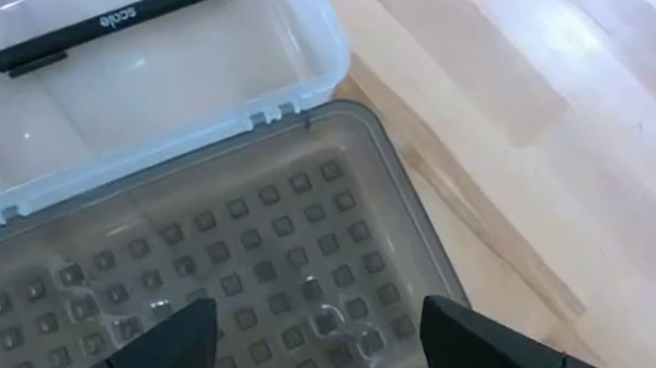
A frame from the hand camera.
Would a gripper entering from the left border of the photo reach the black pen at pixel (38, 52) sooner than one entering from the right border? yes
Which side should I shove the black pen at pixel (38, 52) from, right or left, so it slides out of the frame across the closer side edge? right
